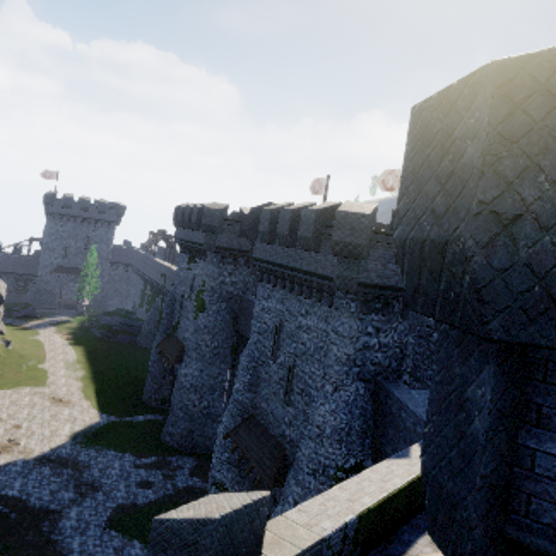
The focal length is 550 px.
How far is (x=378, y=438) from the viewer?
2237 centimetres

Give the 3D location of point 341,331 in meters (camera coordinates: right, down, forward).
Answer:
(2.58, 2.04, 22.34)

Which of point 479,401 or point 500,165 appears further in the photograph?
point 479,401

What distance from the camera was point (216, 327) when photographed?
1587 inches

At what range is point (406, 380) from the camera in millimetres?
23451

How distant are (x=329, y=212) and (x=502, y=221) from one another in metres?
20.1

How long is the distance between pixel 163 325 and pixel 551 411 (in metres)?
46.2

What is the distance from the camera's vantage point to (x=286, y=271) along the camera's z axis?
26575 mm

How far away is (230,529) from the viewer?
8562 mm

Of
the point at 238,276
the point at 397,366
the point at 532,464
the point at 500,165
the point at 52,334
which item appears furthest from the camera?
the point at 52,334

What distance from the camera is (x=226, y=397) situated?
41995mm

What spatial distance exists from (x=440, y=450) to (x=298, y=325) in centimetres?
2130

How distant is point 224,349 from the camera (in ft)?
135

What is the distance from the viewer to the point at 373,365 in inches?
904

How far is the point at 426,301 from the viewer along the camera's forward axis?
4379mm

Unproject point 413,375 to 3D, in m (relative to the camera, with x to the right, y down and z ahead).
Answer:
(7.37, 5.14, 30.34)

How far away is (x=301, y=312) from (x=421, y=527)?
13015mm

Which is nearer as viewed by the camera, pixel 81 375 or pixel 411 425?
pixel 411 425

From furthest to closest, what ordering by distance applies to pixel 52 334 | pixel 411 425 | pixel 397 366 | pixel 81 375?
pixel 52 334 → pixel 81 375 → pixel 397 366 → pixel 411 425

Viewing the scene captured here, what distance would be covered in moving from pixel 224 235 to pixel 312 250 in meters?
17.5

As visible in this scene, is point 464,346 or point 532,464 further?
point 464,346

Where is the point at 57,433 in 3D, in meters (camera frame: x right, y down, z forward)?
(-14.83, 10.28, 38.81)

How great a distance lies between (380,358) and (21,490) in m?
21.0
